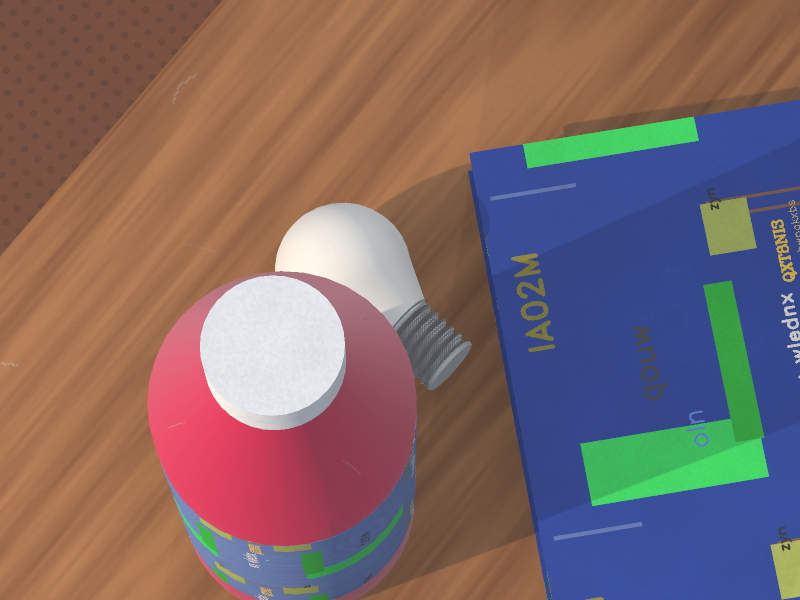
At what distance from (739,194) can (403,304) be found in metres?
0.095

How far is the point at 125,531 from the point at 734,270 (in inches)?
6.77

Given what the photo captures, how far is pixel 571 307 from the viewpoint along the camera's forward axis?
734mm

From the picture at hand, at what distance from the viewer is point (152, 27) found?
1450mm

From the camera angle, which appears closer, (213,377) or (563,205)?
(213,377)

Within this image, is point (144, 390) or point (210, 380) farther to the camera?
point (144, 390)

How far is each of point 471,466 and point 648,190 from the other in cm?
8.6

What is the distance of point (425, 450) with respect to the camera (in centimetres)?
74.0

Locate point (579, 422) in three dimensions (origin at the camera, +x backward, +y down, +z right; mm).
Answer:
(-725, 31, 46)

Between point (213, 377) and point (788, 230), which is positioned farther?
point (788, 230)

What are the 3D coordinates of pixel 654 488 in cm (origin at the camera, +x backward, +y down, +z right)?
(-72.1, 4.8, 6.5)

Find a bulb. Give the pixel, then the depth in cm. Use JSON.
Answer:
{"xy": [377, 275], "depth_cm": 72.0}

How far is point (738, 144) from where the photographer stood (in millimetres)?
746

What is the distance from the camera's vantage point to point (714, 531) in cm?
71.8

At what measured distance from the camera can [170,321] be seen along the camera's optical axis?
0.750 metres

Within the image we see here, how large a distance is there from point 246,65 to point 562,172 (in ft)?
0.305

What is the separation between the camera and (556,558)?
0.716 meters

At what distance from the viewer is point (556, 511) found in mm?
719
